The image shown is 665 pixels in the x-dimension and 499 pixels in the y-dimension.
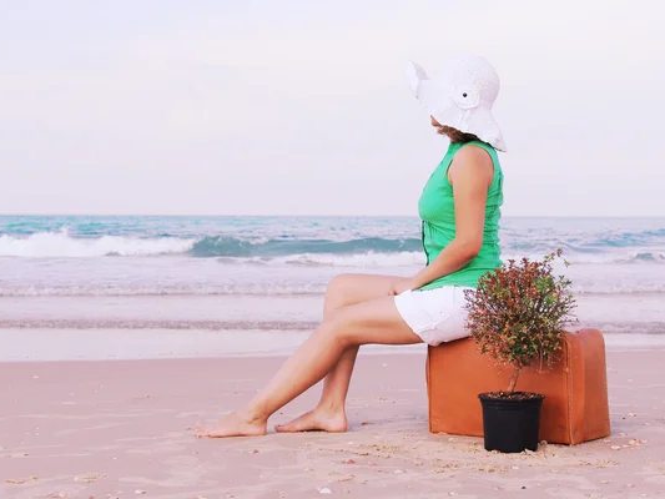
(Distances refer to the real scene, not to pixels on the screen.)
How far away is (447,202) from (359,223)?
103 feet

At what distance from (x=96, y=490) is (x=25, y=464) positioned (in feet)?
2.06

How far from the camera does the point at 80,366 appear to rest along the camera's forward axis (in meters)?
7.91

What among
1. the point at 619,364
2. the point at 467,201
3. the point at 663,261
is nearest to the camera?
the point at 467,201

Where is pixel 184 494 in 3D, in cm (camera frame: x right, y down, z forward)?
(-55, 91, 372)

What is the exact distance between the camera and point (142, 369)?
7747 millimetres

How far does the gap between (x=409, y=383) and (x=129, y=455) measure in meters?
2.94

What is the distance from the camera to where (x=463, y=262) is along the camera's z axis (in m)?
4.51

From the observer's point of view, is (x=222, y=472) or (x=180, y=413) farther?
(x=180, y=413)

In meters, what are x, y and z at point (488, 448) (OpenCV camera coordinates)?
(0.69, 0.88, 4.40)

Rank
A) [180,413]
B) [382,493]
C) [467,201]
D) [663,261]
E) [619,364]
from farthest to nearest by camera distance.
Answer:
[663,261] > [619,364] > [180,413] > [467,201] > [382,493]

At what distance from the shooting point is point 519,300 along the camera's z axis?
4.19m

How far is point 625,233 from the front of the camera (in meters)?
31.3

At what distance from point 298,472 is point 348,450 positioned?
0.45 meters

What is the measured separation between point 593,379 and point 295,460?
140cm

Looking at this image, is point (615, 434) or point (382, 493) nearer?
point (382, 493)

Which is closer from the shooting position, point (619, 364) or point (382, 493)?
point (382, 493)

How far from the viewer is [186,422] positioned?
5325 millimetres

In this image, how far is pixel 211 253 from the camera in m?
24.7

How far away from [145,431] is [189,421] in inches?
14.4

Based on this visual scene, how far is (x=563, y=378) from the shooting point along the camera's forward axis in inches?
176

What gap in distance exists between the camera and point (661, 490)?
12.1ft

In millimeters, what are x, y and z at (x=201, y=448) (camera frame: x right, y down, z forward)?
(-596, 906, 4542)
